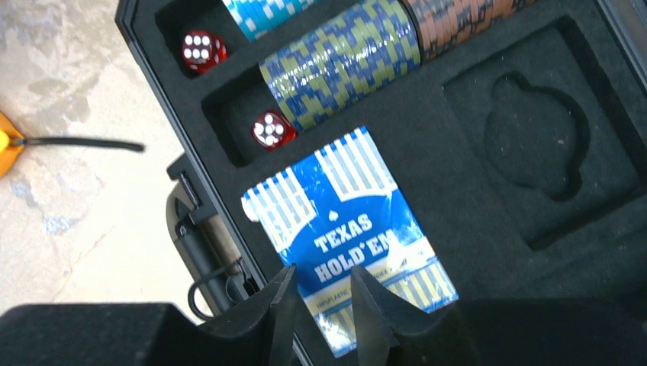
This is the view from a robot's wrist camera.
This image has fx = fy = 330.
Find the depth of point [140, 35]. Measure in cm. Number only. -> 16.9
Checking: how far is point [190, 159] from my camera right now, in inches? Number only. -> 6.6
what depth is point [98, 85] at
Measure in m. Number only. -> 0.226
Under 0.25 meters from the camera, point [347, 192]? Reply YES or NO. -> YES
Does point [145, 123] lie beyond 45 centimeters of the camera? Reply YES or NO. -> NO
